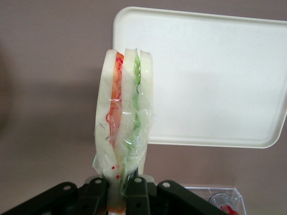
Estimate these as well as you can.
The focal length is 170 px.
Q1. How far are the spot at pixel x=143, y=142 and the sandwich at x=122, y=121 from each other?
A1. 1in

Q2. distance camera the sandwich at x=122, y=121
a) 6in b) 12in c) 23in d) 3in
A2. a

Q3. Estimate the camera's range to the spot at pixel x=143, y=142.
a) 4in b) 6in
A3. b

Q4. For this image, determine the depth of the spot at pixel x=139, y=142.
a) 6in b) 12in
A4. a

